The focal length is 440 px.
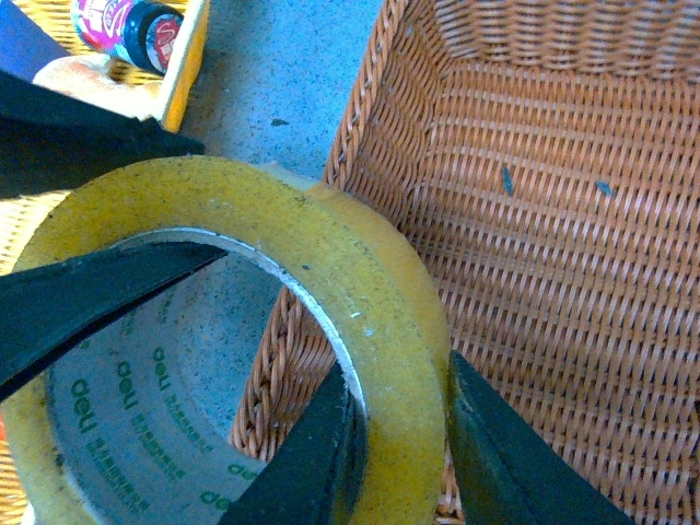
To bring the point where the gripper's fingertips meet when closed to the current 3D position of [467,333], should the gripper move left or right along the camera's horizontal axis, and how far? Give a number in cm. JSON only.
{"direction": "right", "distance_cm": 5.6}

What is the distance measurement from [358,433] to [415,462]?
0.012m

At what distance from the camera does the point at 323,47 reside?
32.2cm

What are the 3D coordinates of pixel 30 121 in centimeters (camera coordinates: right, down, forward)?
(-6.2, -2.8, 8.4)

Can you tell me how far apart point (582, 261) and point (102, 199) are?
23.0 centimetres

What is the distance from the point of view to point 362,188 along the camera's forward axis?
23.4cm

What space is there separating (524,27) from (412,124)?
88mm

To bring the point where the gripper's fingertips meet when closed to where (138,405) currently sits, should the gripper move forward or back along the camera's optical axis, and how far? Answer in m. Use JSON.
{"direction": "forward", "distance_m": 0.028}

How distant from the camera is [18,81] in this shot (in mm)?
85

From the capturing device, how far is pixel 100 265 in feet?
0.279

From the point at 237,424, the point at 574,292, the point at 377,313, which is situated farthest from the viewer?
the point at 574,292

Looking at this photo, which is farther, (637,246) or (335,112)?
(335,112)

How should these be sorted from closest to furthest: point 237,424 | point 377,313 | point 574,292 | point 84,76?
1. point 377,313
2. point 237,424
3. point 574,292
4. point 84,76

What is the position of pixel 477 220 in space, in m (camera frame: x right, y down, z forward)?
(0.074, -0.028, 0.254)

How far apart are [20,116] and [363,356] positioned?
0.264ft

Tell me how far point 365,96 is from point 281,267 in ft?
0.561

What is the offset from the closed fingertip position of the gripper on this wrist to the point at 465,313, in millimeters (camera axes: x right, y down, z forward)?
(55, 3, 140)

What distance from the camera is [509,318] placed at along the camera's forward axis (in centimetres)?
23.5

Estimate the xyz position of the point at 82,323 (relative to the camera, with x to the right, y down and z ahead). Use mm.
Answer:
(-48, 10, 78)

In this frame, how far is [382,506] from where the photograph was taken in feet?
0.283

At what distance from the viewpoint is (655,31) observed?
240 mm

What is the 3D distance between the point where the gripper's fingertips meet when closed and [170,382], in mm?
80

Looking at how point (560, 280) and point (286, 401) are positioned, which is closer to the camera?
point (286, 401)

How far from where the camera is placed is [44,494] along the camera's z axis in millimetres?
104

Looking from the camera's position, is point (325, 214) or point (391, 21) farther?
point (391, 21)

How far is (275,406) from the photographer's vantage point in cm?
20.0

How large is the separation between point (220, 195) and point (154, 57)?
275 mm
